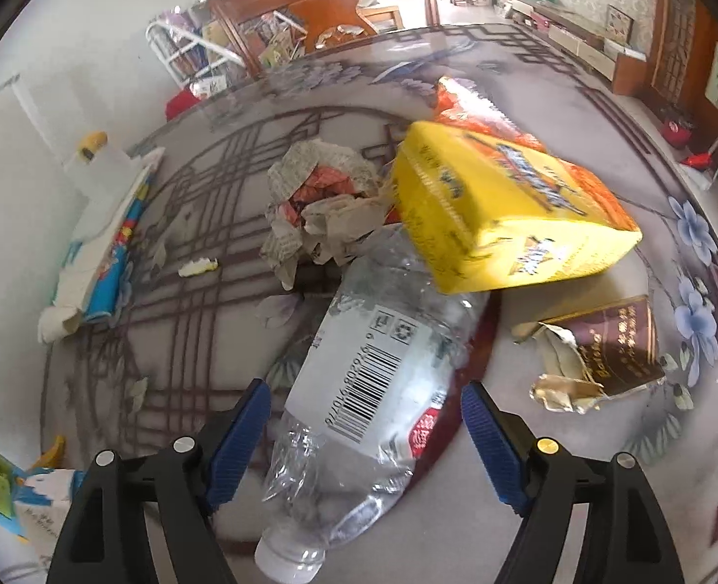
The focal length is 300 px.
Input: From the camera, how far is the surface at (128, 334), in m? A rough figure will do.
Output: 0.23 m
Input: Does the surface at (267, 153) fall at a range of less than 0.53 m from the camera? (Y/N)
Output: Y
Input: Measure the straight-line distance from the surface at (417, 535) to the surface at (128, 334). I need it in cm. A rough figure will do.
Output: 29 cm
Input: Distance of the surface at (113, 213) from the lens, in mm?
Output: 302 mm
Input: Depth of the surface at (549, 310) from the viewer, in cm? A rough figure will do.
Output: 14 cm
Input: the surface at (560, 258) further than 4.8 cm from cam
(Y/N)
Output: Y
